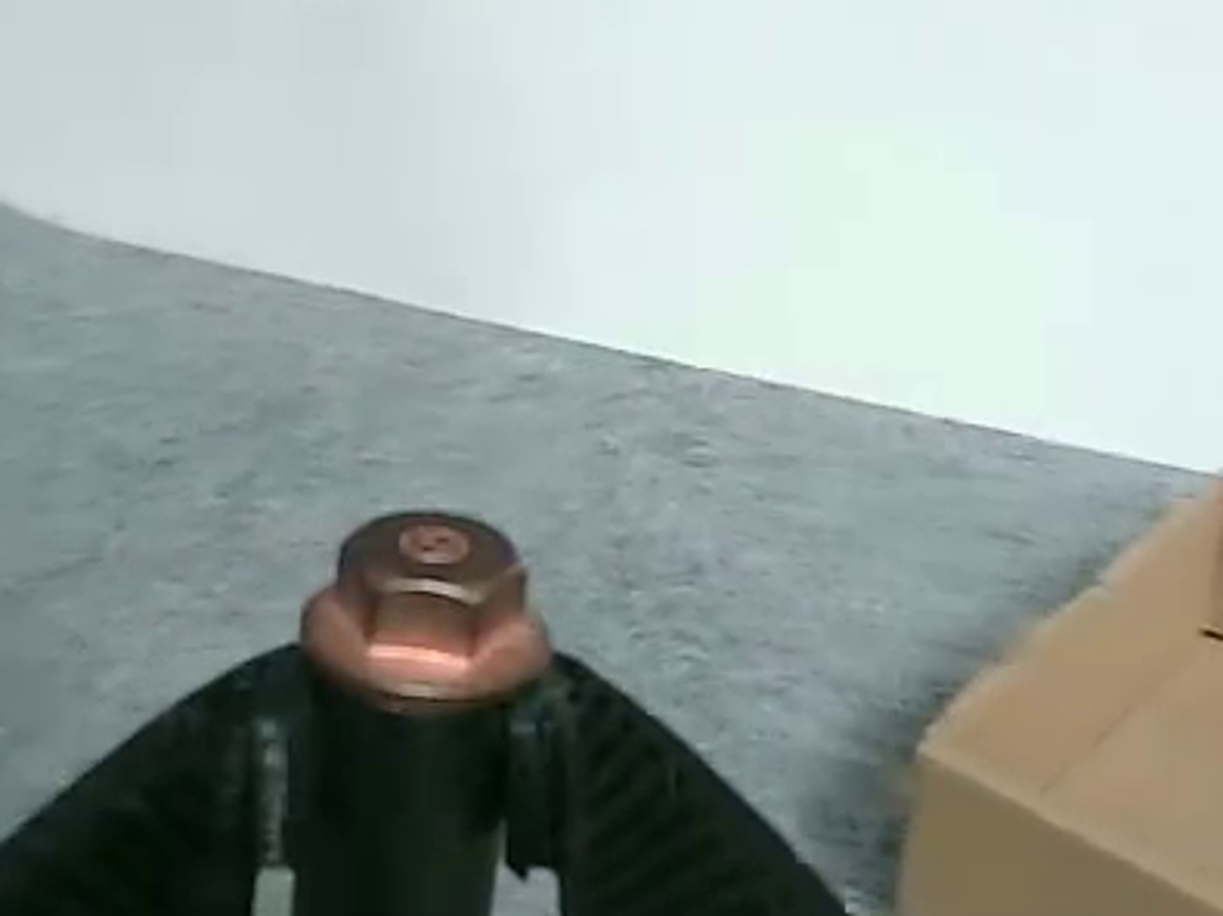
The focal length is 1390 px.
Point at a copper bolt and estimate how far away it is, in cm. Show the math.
Pixel: (425, 620)
Endpoints: (304, 609), (530, 609)
Apparent span = 530 - 304 = 226 px
Actual span: about 2.0 cm
Depth = focal length * actual span / apparent span = 1390 * 2.0 / 226 = 12.3 cm
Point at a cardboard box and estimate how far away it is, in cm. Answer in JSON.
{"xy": [1079, 818], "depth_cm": 24.2}
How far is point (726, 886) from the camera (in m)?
0.10
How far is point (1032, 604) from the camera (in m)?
0.39
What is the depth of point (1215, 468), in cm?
45.0
